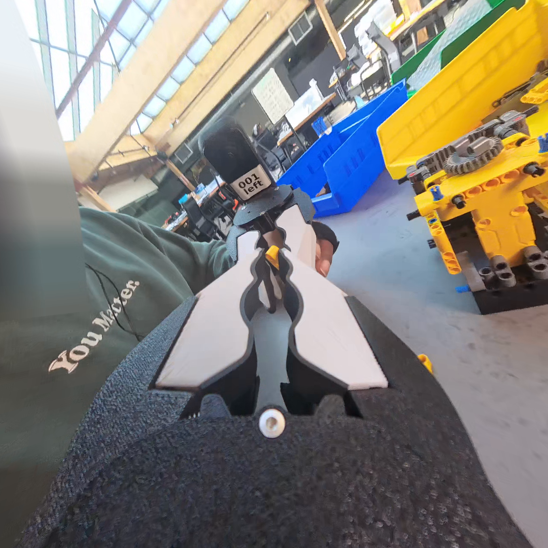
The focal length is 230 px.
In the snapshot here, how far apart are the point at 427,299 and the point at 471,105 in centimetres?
34.1

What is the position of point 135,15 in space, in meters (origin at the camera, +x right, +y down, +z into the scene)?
(-2.539, -4.740, 4.240)

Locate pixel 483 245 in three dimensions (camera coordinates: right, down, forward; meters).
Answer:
(0.142, -0.020, 0.157)

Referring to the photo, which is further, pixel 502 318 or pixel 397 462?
pixel 502 318

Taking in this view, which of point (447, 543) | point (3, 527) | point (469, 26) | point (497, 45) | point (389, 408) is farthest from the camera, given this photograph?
point (469, 26)

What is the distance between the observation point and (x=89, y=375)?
0.658 ft

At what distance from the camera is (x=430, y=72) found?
449mm

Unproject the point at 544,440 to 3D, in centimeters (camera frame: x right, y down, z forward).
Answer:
(13.7, 8.4, 11.8)

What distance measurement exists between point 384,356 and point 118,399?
7.5cm

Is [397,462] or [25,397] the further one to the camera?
[25,397]

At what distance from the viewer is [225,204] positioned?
4137mm

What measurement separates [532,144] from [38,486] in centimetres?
36.5

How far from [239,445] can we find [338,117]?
5882 mm

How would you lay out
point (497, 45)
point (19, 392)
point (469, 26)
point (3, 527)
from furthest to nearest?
point (469, 26)
point (497, 45)
point (19, 392)
point (3, 527)

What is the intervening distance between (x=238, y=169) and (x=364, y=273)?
0.19 m

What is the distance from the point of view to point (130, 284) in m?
0.29

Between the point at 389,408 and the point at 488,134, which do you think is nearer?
the point at 389,408

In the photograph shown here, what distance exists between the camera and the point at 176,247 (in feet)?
1.44

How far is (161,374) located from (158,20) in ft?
18.74

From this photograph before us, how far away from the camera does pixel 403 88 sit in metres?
0.45

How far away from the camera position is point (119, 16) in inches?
148.47

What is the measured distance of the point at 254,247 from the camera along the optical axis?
209mm

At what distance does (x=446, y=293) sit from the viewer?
20.6cm
